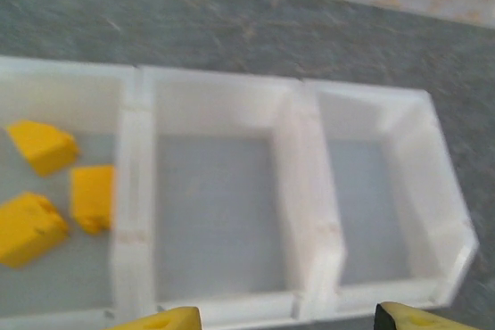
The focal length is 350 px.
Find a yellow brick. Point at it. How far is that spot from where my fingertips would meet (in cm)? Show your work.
Where the fingertips would meet: pixel (285, 322), depth ~ 9.4 cm
Yellow brick: pixel (48, 147), depth ~ 25.2 cm
Ahead = object depth - fingertip depth = 25.2 - 9.4 = 15.8 cm
Right of the fingertips ~ -17.0 cm
Down from the fingertips ~ -6.7 cm
Straight-line distance = sqrt(ahead**2 + right**2 + down**2) = sqrt(15.8**2 + (-17.0)**2 + (-6.7)**2) = 24.2 cm
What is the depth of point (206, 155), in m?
0.315
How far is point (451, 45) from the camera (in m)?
0.480
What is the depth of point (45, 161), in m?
0.259
